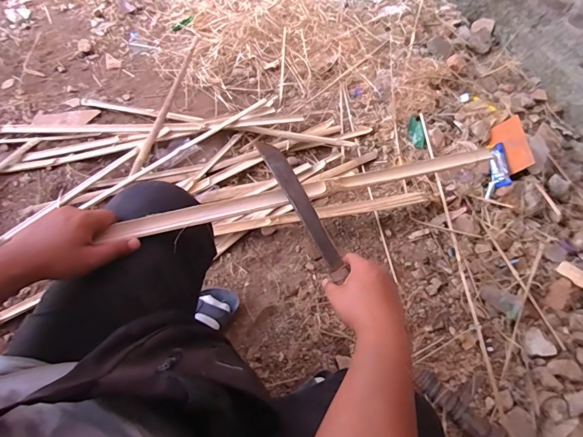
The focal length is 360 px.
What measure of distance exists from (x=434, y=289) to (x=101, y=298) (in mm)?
797

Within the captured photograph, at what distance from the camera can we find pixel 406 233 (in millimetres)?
1044

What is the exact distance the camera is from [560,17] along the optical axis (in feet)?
4.153

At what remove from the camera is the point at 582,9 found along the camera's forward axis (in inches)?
47.42

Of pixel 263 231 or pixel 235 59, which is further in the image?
pixel 235 59

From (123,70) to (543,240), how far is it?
56.59 inches

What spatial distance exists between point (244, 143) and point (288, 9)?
650 mm

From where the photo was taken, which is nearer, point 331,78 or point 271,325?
point 271,325

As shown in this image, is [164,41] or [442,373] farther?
[164,41]

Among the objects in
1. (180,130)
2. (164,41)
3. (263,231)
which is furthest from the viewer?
(164,41)

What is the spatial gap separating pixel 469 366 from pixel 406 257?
300mm

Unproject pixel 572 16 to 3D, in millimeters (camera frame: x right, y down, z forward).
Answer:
(950, -681, 1229)

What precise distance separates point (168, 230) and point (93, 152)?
0.706 metres

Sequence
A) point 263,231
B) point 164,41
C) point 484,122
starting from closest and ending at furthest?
point 263,231
point 484,122
point 164,41

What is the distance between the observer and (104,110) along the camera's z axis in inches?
45.12

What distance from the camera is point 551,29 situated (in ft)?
4.245

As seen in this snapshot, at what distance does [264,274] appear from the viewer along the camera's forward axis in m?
0.927

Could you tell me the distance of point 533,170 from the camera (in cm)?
108.7

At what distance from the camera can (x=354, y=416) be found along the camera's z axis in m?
0.363

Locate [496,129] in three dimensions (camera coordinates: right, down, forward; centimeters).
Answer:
(66.0, -28.6, 117.1)

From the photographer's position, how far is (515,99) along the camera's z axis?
130.1cm

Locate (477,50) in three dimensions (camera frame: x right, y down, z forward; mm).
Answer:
(720, -649, 1407)

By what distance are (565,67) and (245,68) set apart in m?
1.129
